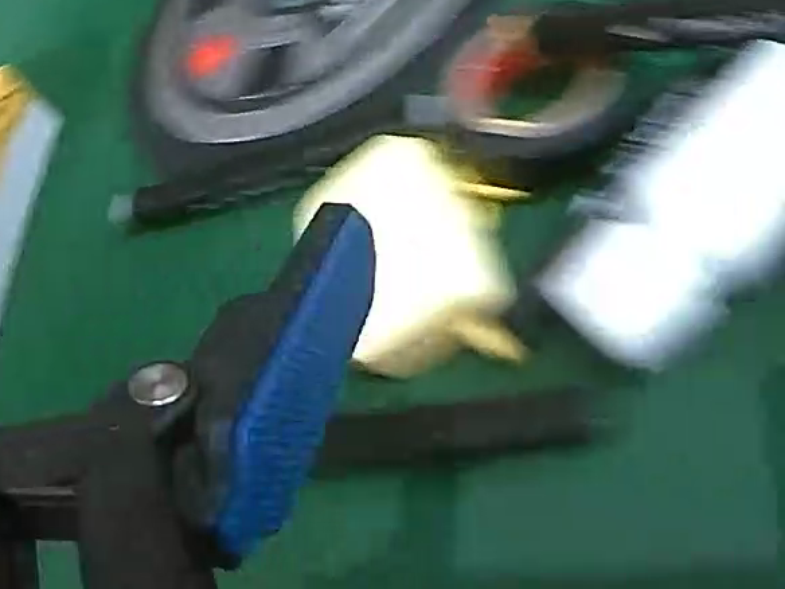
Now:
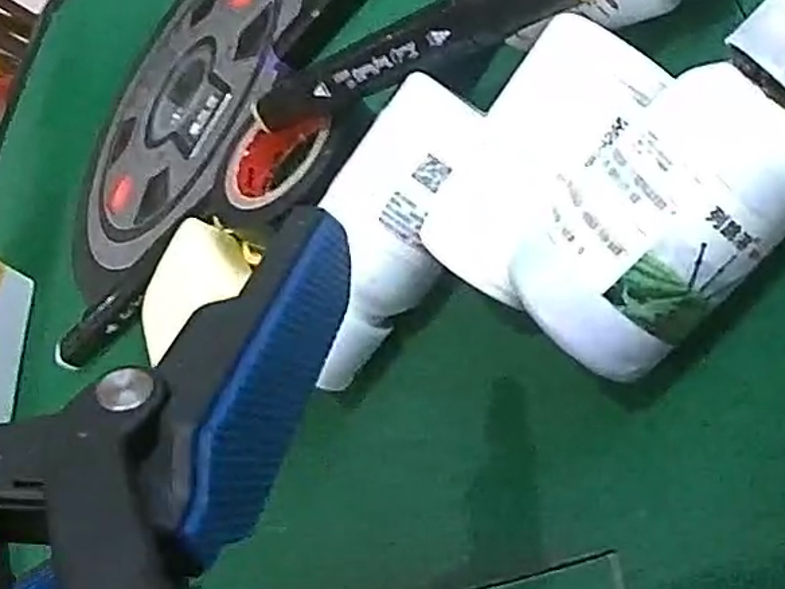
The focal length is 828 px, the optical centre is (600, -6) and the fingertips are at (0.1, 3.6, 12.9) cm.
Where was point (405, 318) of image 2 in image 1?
[748, 302]
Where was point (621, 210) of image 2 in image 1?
out of view
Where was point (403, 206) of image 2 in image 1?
[780, 179]
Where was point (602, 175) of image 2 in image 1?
out of view
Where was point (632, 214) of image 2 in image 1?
out of view
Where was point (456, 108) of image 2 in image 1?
out of view
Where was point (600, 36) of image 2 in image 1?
out of view
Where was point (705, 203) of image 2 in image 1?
out of view
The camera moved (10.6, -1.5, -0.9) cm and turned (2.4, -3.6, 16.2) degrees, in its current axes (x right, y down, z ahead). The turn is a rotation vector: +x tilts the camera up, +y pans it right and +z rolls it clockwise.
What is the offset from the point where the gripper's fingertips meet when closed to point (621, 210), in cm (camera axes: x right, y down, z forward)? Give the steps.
Same point in image 1: out of view, so can't triangulate
Depth ≈ 13.2 cm
Right of the camera = (x - centre x) * depth / focal length = (621 - 600) * 13.2 / 828 = 0.3 cm
Down from the camera = (y - centre y) * depth / focal length = (210 - (-6)) * 13.2 / 828 = 3.4 cm
From the fingertips = (right, down, depth) - fingertips = (0.3, 3.4, 13.2) - (0.1, 3.6, 12.9) = (0.2, -0.2, 0.3) cm
Is that point where the fingertips would close? yes
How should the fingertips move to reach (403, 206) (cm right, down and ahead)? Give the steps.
Same point in image 1: (780, 179)
Lens distortion: small
Without the rotation = (780, 179) rotated by (-2.4, 3.6, -16.2) degrees = (888, 152)
Disparity in x = 888 - 403 = 485 px
Pixels from centre = 888 - 600 = 288 px
Depth = (focal length * move right - pixels from centre * move ahead) / disparity = (828 * 10.6 - 288 * (-0.9)) / 485 = (8776.8 - (-259.2)) / 485 = 9036 / 485 = 18.6 cm
Right of the camera ≈ -4.6 cm
Down from the camera ≈ 5.0 cm
From the fingertips = (right, down, depth) - fingertips = (-4.6, 5.0, 18.6) - (0.1, 3.6, 12.9) = (-4.7, 1.4, 5.7) cm
Is that point where the fingertips would close? no
